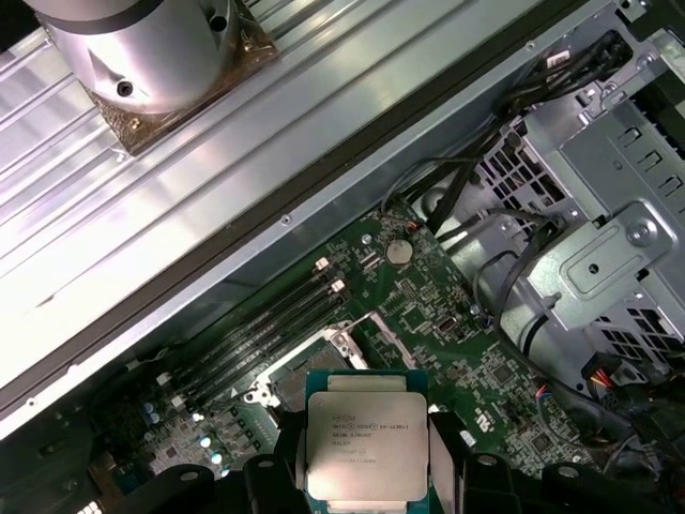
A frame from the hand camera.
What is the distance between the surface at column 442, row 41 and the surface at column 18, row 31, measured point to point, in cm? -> Approximately 38.4 cm.
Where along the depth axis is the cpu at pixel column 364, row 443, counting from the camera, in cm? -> Somewhere near 14.5 cm.
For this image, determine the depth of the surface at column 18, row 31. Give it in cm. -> The depth is 38.2 cm.
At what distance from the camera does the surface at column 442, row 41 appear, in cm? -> Roughly 37.3 cm.
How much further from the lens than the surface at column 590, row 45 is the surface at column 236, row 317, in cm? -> My estimate is 10.5 cm.
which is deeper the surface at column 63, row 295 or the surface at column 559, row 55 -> The more distant is the surface at column 63, row 295.
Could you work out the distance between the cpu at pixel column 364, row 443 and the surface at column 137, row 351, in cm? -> roughly 19.6 cm
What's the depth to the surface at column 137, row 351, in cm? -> Around 27.9 cm.
